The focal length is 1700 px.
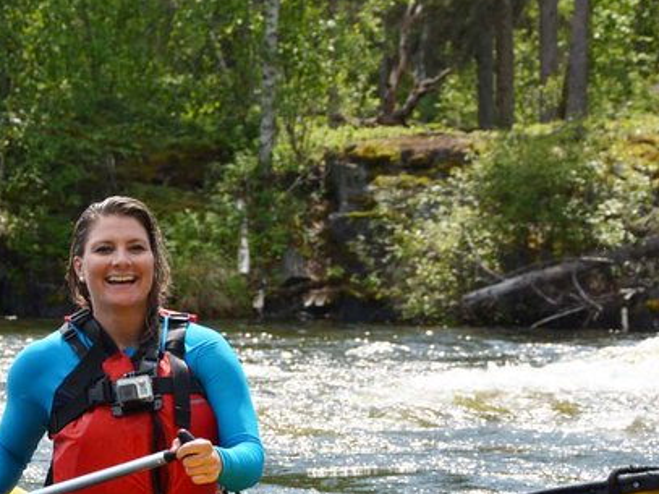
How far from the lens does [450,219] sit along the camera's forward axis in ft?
61.9

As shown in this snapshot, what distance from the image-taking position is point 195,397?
4.73 meters

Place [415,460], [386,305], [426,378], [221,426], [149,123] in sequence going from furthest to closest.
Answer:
[149,123], [386,305], [426,378], [415,460], [221,426]

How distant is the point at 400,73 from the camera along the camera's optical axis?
25797 mm

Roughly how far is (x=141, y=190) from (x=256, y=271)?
8.08 ft

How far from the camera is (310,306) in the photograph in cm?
1932

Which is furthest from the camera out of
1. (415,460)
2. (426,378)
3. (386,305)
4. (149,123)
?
(149,123)

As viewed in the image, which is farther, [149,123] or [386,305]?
[149,123]

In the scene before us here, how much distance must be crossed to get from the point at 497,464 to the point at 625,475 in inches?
203

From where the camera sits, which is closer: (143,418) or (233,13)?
(143,418)

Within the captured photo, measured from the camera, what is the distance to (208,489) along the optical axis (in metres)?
4.83

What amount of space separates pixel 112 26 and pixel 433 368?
10.3 meters

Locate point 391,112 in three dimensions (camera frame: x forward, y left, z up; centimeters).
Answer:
(2513, -89, 196)

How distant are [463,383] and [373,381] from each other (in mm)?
714

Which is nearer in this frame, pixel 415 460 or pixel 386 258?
pixel 415 460

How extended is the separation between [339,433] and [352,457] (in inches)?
34.9

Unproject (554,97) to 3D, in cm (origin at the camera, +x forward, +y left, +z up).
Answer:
(2538, -326, 217)

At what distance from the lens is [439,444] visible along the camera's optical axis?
9.78 metres

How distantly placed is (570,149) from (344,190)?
9.62 feet

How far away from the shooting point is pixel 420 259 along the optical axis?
1866 centimetres

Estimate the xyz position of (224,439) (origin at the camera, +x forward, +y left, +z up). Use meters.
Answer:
(4.67, 0.29, -0.53)

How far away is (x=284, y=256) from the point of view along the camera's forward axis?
19.8 m

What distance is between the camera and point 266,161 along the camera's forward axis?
20486 millimetres
